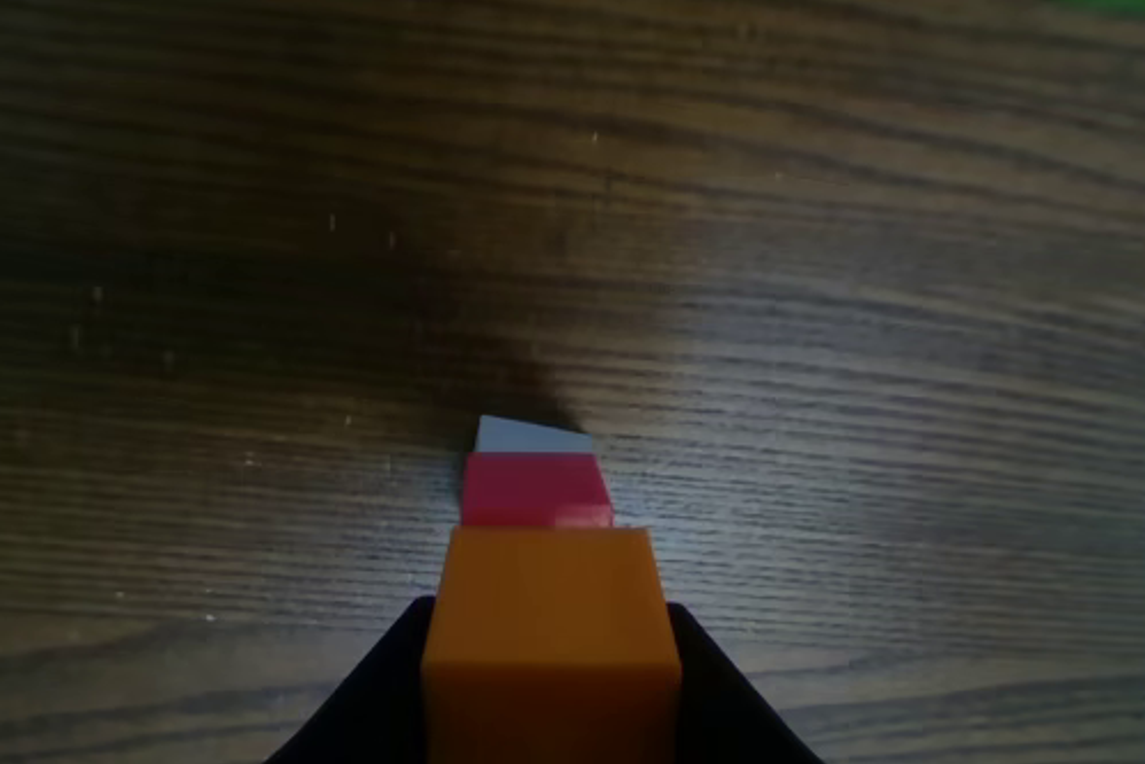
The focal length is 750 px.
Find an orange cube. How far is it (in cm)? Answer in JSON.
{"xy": [551, 671], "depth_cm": 7.3}
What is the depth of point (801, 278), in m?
0.170
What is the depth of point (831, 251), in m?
0.169
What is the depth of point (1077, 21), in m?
0.162
